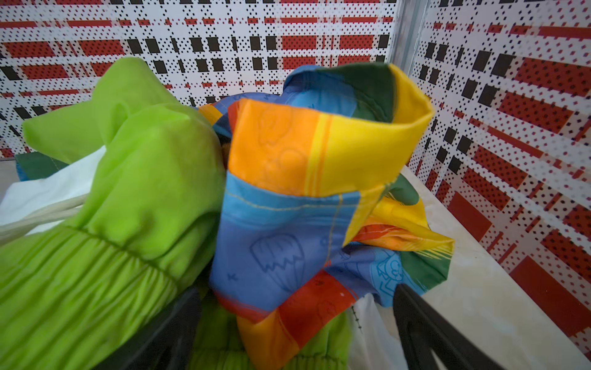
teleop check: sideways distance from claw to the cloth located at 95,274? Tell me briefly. For the cloth located at 95,274: 7.1 cm left.
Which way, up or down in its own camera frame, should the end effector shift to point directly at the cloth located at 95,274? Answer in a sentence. Head up to aim at the cloth located at 95,274.
